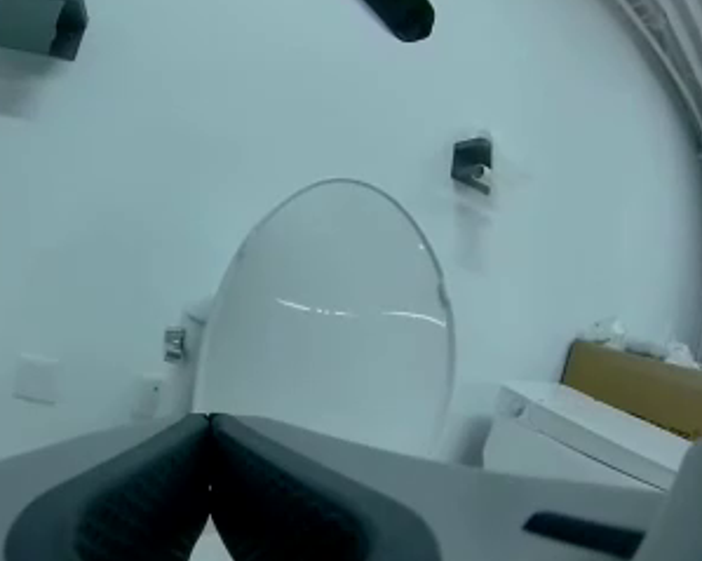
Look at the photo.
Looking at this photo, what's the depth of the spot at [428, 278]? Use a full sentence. The spot at [428, 278] has a depth from the camera of 0.558 metres.
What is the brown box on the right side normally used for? Holding or storing things
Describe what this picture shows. A gripper with dark fingers is in front of a raised white toilet lid against a pale wall, with a brown box and a white object on the right.
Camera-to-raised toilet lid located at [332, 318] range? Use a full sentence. The raised toilet lid located at [332, 318] lies at roughly 0.477 metres from the camera.
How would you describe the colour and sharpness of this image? It has a cool blue-green tint and looks rather soft and low in detail.
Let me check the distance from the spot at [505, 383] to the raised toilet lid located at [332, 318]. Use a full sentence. distance from the spot at [505, 383] to the raised toilet lid located at [332, 318] is roughly 0.876 metres
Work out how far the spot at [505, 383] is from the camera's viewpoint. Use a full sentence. In camera coordinates, the spot at [505, 383] has a depth of 1.140 metres.
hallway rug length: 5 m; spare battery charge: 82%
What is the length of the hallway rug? 5 m
